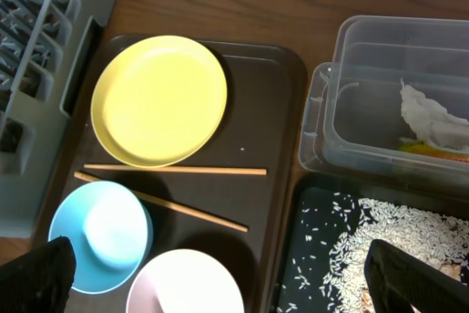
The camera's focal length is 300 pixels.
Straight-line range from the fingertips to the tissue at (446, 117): 34 cm.
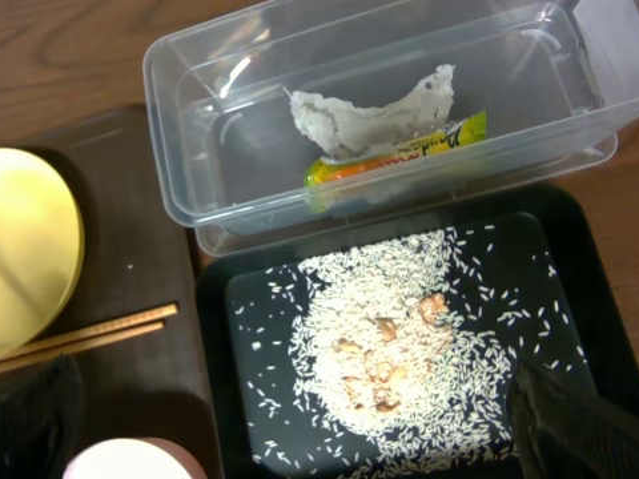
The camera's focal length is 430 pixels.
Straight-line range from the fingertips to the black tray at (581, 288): 28 cm.
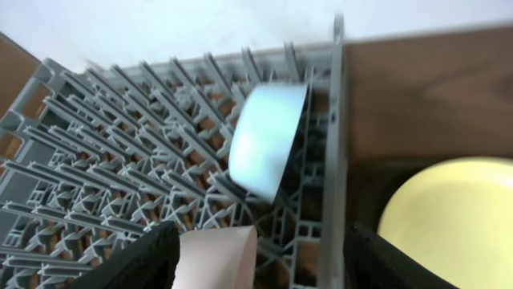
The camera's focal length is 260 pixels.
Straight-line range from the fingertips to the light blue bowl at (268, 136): 12 cm.
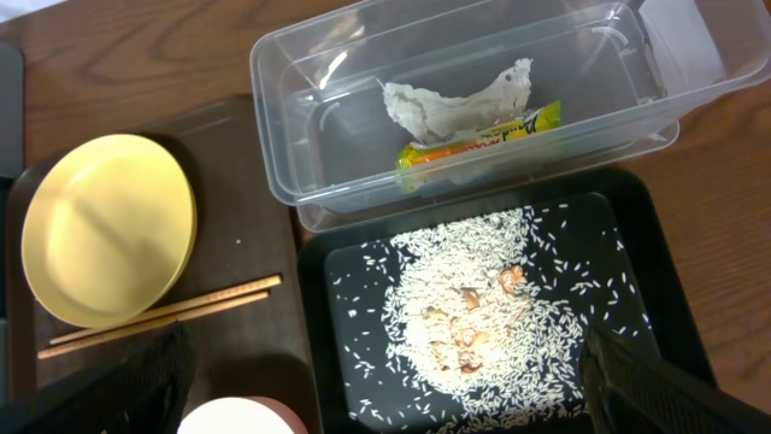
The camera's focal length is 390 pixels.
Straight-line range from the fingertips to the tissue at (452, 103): 28 cm.
